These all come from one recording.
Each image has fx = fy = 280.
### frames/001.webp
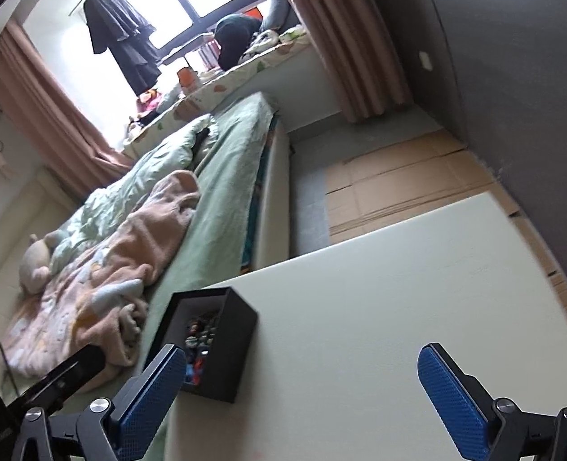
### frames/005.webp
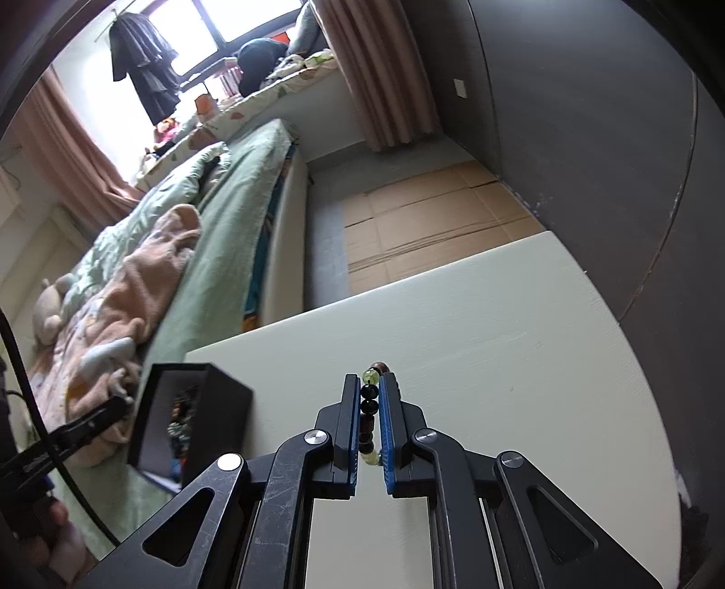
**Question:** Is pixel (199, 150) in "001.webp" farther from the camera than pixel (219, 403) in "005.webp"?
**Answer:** yep

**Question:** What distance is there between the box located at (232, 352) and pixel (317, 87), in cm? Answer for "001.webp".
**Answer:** 161.9 centimetres

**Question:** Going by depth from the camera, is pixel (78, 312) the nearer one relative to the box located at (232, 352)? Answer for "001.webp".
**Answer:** nope

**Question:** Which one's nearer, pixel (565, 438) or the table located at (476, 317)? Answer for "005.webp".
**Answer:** pixel (565, 438)

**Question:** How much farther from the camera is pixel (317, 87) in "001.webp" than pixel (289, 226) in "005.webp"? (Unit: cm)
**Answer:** 65.1 centimetres

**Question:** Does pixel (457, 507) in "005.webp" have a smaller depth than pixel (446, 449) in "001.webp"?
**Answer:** yep

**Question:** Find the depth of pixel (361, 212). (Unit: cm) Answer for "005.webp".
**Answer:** 113.5 centimetres

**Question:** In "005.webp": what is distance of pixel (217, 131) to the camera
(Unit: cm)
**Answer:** 119.0 centimetres

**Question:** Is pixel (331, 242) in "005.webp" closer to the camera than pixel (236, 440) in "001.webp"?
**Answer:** nope

